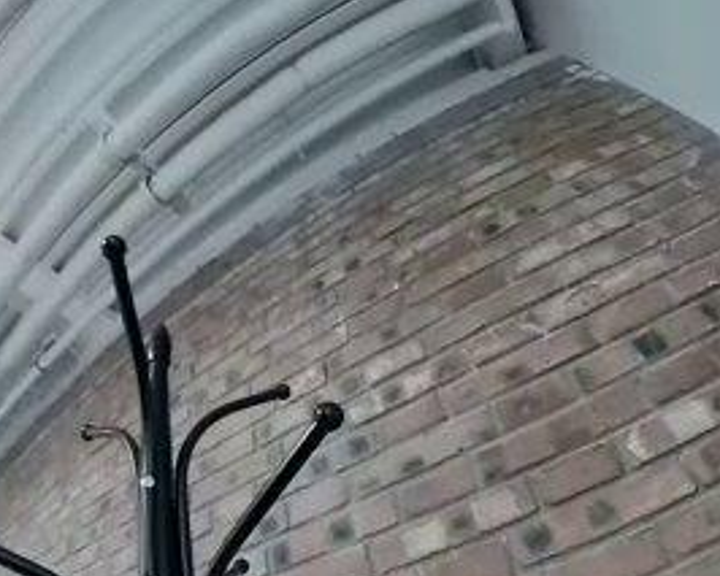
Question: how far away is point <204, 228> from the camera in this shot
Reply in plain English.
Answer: From the lens, point <204, 228> is about 1.279 metres away.

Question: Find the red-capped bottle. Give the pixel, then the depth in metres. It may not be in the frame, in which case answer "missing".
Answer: missing

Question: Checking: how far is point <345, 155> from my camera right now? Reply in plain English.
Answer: From the lens, point <345, 155> is about 1.283 metres away.

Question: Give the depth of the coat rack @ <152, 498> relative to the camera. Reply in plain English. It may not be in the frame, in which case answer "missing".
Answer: The image puts the coat rack @ <152, 498> at a depth of 0.303 metres.

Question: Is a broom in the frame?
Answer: No.

